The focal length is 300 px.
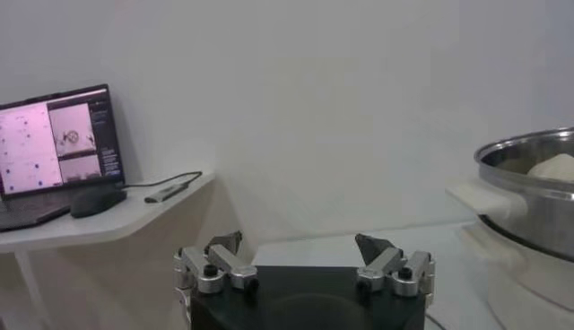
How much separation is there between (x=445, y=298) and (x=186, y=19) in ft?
2.495

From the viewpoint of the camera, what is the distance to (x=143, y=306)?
86.4 cm

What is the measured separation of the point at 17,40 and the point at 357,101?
88.1 centimetres

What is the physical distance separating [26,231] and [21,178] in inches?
15.58

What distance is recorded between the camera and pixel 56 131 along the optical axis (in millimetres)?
753

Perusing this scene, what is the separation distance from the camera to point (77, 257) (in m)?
0.868

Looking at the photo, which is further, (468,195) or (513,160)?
(513,160)

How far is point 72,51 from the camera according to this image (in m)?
0.742

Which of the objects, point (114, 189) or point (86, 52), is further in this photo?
point (86, 52)

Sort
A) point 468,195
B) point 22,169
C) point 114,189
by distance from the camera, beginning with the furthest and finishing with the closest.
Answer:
point 22,169 → point 114,189 → point 468,195

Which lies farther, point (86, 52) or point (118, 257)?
point (118, 257)

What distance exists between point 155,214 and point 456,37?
67.7 cm

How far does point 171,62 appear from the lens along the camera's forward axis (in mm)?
707

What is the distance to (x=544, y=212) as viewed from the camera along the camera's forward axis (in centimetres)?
27.1

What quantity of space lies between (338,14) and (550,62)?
437 mm

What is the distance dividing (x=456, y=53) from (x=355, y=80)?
0.213 metres

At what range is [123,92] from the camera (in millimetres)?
741

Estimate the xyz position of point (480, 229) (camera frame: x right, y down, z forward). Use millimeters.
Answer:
(237, 77, 361)

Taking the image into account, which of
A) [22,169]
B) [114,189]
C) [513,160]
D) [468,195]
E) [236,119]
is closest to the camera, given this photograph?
[468,195]

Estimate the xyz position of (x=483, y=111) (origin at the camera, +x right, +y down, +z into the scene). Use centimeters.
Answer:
(41.7, -11.6, 62.3)

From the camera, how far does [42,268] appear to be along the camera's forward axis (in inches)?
35.31

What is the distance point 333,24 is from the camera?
2.087ft

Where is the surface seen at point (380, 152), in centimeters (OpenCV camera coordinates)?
(21.0, -3.0, 67.0)
